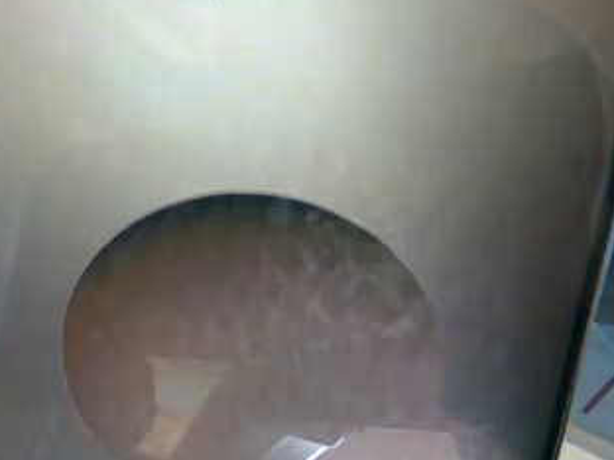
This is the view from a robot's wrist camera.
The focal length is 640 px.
the phone at (262, 287) range from camera:
8.2 cm
the spot at pixel (65, 79) distance from lens:
7.2 cm
depth to the spot at pixel (170, 148):
7.5 cm
the spot at pixel (453, 242) distance from viewpoint:
8.1 cm
range to the spot at pixel (489, 215):
8.0 cm
depth to the spot at pixel (280, 400):
8.7 cm
distance camera to the spot at pixel (337, 354):
8.6 cm
